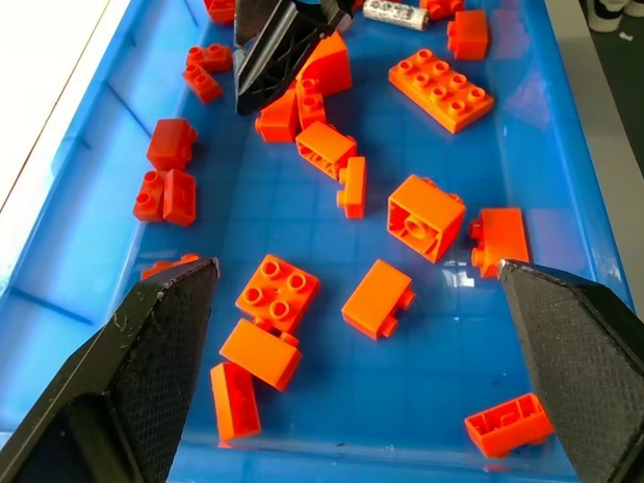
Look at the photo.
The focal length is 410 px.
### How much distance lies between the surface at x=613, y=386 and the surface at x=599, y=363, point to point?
0.4 centimeters

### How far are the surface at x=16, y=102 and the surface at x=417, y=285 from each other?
32.2 centimeters

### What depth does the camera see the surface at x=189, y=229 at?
22.8 centimeters

